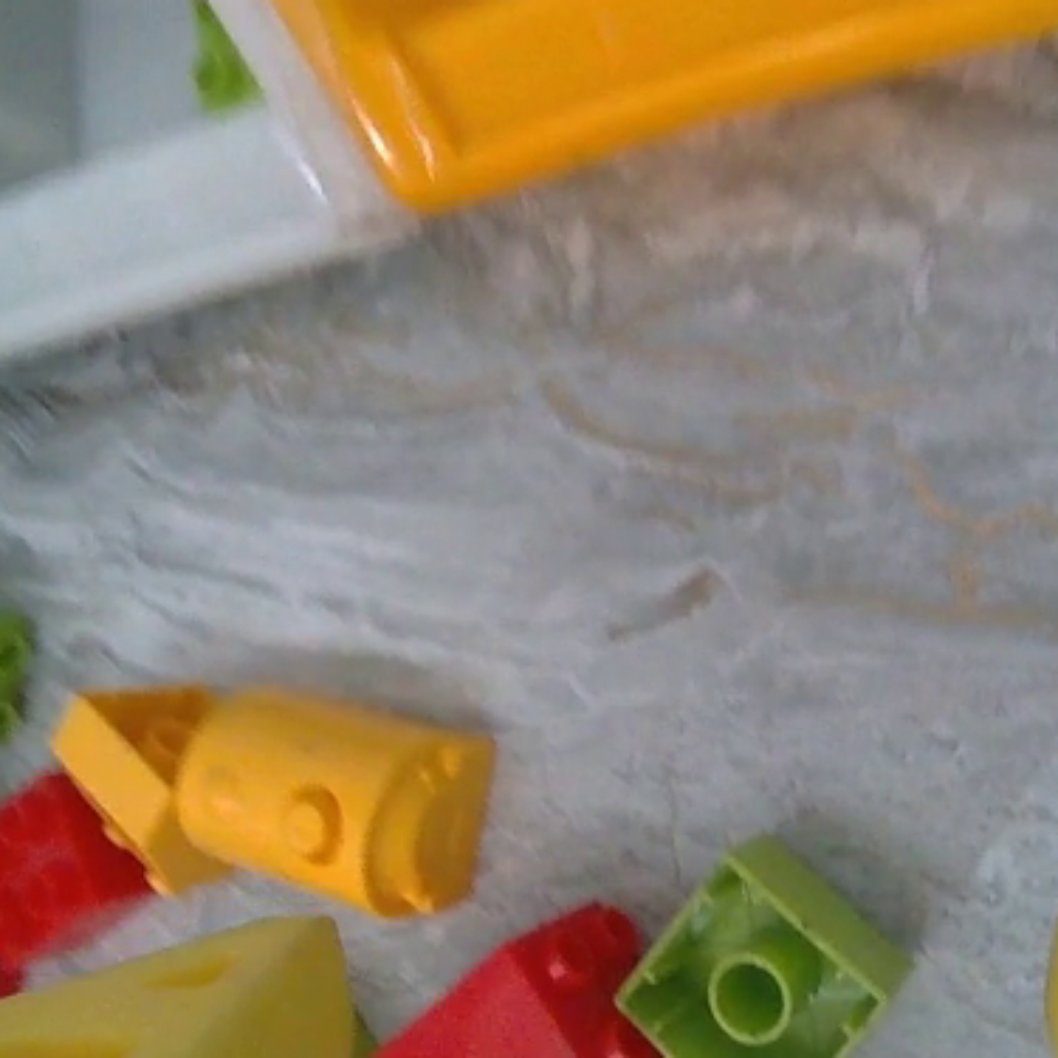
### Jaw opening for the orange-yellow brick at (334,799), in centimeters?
Around 3.2 centimeters across.

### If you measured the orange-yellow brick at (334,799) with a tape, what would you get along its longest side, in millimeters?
Maybe 56 millimeters.

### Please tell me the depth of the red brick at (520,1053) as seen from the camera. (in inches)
The depth is 6.6 inches.

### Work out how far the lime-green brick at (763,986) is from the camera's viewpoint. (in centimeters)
About 17.1 centimeters.

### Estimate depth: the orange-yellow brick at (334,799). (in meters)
Its depth is about 0.189 meters.

